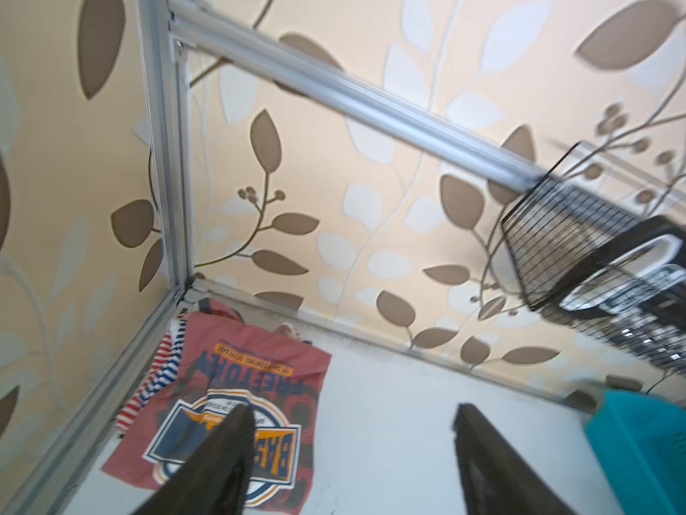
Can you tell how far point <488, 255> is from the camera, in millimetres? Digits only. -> 477
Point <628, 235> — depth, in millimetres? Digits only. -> 266
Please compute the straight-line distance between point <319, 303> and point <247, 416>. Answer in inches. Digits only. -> 20.5
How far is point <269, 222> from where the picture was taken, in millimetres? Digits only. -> 504
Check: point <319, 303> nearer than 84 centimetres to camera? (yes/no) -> yes
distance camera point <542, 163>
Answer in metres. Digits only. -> 0.378
